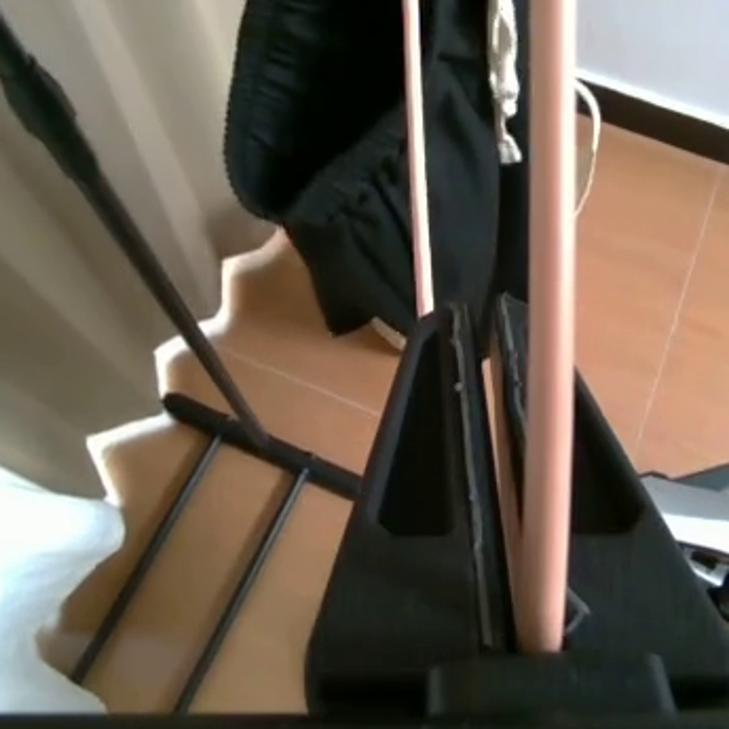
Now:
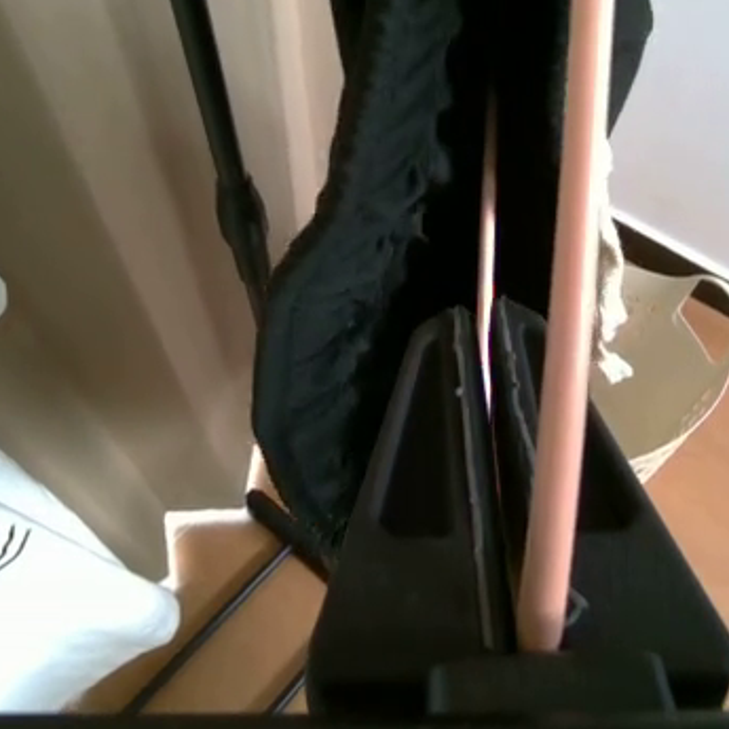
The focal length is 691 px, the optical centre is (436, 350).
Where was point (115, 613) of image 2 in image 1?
[56, 535]
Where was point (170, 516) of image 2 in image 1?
[92, 440]
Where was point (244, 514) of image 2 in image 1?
[165, 418]
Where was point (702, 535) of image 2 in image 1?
[597, 327]
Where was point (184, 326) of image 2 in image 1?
[33, 244]
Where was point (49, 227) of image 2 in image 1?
out of view
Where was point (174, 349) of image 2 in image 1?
[30, 271]
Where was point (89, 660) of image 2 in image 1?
[45, 584]
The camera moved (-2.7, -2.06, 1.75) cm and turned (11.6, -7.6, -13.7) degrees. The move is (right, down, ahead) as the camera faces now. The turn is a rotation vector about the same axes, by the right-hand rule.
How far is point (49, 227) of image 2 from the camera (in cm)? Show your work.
In image 1: out of view, so can't triangulate
Depth ≈ 62.4 cm
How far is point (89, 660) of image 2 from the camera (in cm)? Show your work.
In image 1: (45, 584)
Lens distortion: too large to triangulate
Depth ≈ 67.3 cm
